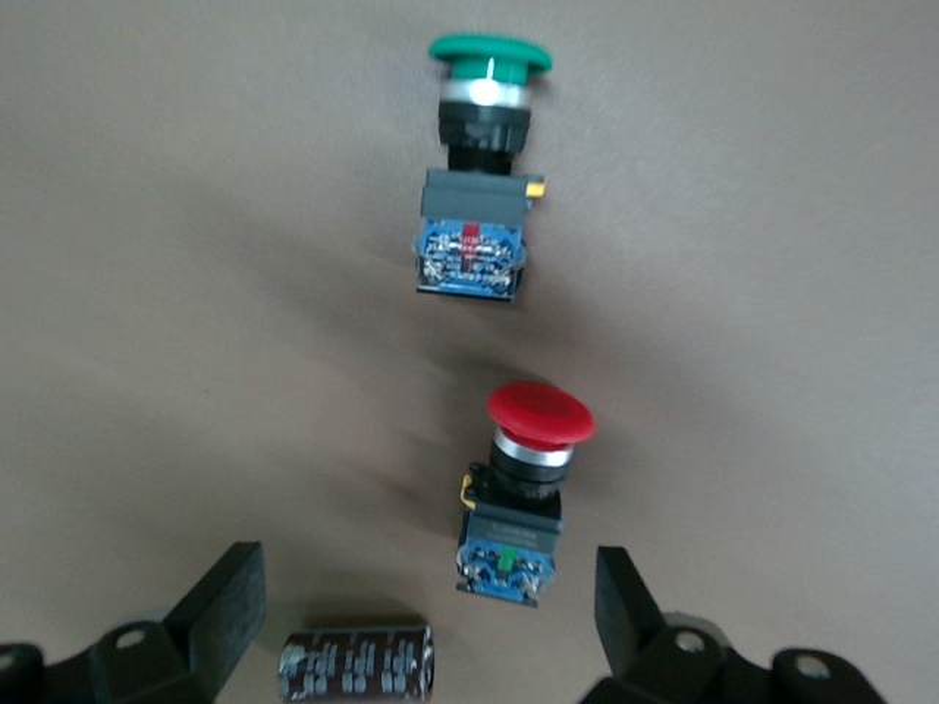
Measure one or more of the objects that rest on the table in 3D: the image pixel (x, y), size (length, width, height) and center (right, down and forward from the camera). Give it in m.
- red push button switch: [534, 415], [0.036, 0.016, 0.035], [0.025, 0.022, 0.203] m

